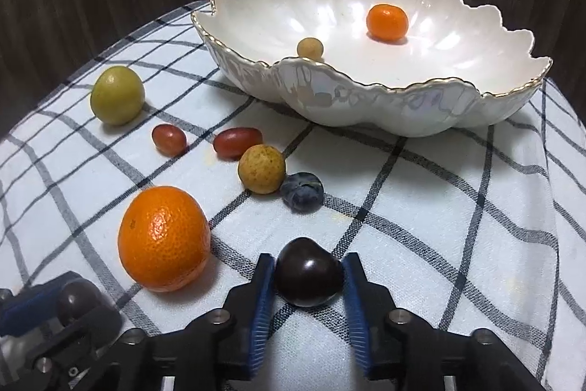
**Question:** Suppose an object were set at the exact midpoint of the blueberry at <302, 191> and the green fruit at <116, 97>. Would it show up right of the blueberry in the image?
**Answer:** no

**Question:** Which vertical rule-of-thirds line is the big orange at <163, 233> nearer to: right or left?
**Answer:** left

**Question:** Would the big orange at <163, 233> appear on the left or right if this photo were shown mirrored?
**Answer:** right

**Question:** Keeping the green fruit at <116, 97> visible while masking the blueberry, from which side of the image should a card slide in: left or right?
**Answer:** right

